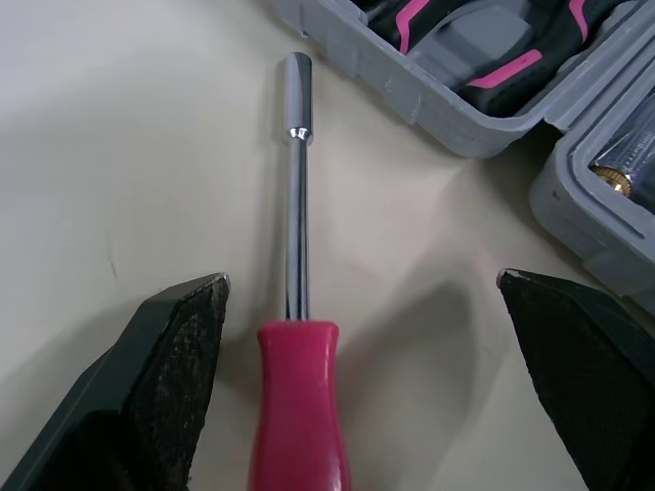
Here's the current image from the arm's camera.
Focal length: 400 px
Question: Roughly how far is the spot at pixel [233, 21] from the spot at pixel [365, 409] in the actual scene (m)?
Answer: approximately 0.128 m

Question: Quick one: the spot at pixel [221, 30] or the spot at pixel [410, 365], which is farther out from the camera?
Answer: the spot at pixel [221, 30]

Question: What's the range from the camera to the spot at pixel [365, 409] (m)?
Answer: approximately 0.094 m

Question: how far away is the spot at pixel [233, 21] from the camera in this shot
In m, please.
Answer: approximately 0.134 m

